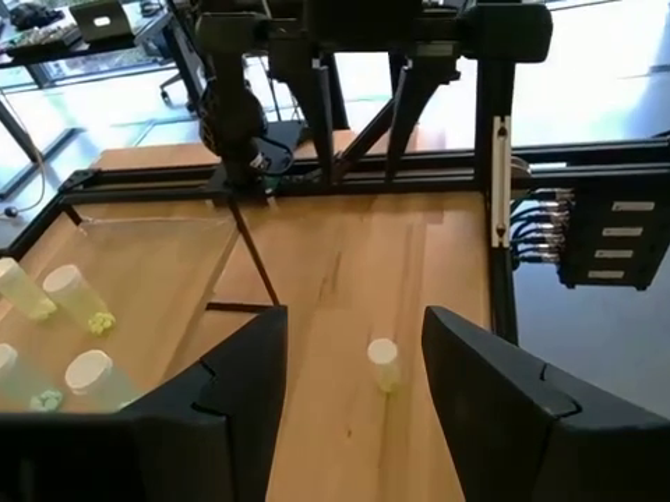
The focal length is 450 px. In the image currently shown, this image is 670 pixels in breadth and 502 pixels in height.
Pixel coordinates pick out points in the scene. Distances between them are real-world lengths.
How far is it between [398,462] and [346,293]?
0.660ft

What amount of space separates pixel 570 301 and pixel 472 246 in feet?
3.440

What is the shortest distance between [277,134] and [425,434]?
0.536 metres

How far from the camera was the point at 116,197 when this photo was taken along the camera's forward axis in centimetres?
77.2

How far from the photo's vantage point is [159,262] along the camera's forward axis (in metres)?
0.412

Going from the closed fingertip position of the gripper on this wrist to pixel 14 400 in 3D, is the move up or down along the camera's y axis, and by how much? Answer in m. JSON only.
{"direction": "down", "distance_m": 0.094}

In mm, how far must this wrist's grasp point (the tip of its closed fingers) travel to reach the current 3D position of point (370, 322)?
398

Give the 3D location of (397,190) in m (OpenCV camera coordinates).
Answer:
(0.087, -0.086, 0.646)

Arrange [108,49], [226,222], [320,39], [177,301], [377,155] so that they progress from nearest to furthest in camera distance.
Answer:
[320,39]
[177,301]
[226,222]
[377,155]
[108,49]

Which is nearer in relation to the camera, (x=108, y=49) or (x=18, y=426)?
(x=18, y=426)

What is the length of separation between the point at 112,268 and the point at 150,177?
0.442 m

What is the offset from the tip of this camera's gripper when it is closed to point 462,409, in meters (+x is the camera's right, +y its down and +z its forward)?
(0.019, 0.009, -0.026)

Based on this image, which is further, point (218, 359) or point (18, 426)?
point (218, 359)

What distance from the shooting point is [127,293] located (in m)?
0.390

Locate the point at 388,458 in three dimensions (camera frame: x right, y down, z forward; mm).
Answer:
(47, 182, 397)

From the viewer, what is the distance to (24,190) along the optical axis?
2705 millimetres

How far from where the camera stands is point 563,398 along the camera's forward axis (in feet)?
0.211

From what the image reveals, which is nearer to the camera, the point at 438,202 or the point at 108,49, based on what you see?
the point at 438,202

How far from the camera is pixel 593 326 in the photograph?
1351 mm

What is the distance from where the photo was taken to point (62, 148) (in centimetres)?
302.2

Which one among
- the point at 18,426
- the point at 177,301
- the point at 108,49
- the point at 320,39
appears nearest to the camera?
the point at 18,426

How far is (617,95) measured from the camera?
2.224m

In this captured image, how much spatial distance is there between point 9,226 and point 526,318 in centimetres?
265.1

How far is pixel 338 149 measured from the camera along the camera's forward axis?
0.756 m

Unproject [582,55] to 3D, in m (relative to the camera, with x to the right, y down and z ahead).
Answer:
(1.380, -1.095, 2.576)

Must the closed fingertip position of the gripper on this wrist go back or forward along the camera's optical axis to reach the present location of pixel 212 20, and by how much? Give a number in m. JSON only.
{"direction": "forward", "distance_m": 0.129}

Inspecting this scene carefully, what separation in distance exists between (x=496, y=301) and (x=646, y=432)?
473mm
